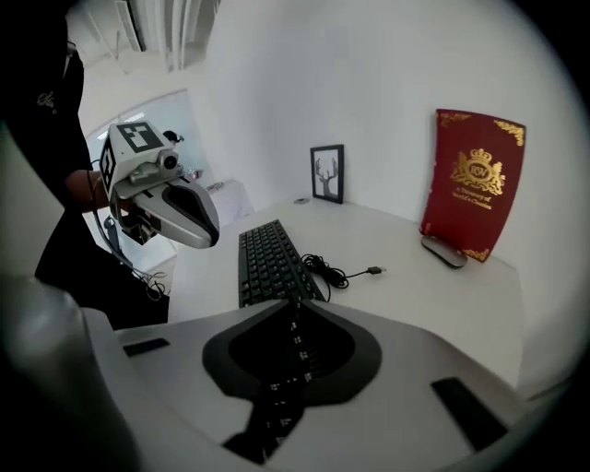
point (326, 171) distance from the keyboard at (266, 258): 388 millimetres.
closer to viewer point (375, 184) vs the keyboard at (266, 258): The keyboard at (266, 258).
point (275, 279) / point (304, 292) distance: 58 millimetres.
